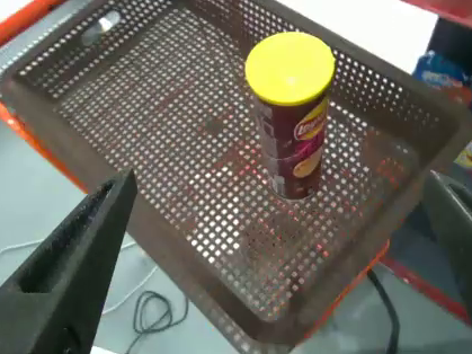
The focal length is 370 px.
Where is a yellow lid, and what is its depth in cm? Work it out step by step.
Location: (291, 59)
Endpoints: (246, 68), (334, 68)
Size in the image = 334 - 246 = 88 px
Real size ≈ 7.0 cm
Distance from the camera = focal length · real size / size in the image = 370 · 7.0 / 88 = 29.4 cm
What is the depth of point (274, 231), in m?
0.454
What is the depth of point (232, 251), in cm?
45.3
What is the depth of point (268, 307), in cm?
42.6
